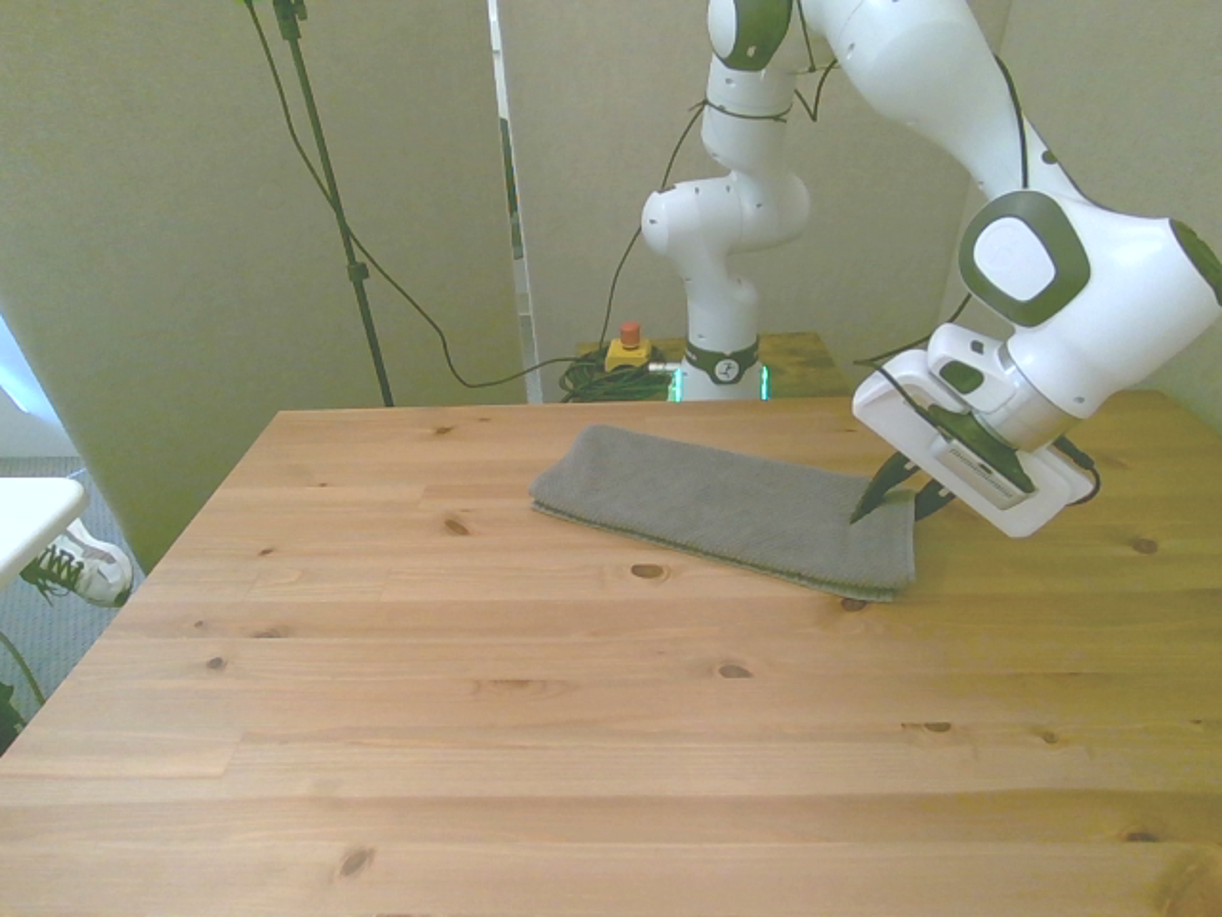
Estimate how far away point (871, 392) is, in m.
0.649
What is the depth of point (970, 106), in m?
0.670
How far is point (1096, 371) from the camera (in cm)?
54.9
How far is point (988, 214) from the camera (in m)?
0.587
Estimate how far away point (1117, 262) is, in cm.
52.9
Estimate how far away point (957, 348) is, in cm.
60.4
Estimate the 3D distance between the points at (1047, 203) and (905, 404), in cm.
18.2
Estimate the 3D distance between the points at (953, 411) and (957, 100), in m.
0.281
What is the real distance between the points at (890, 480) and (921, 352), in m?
0.125
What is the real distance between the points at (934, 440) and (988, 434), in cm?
4.5
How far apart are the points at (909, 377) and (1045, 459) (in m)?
0.131
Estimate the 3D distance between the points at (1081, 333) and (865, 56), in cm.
31.2
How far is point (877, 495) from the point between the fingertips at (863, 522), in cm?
4.4
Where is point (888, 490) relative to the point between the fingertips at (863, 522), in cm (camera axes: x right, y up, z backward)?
0.9, 3.4, 4.1
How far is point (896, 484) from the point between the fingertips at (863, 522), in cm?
6.3
